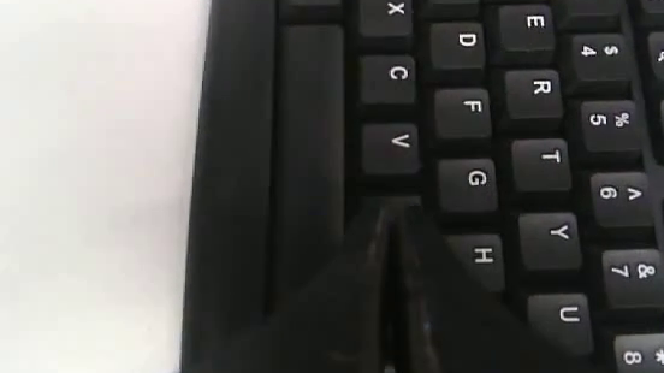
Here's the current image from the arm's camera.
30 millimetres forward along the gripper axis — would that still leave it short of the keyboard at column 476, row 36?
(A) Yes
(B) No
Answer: A
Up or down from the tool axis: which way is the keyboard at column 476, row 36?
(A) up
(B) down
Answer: A
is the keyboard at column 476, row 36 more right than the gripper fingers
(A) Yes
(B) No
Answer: A
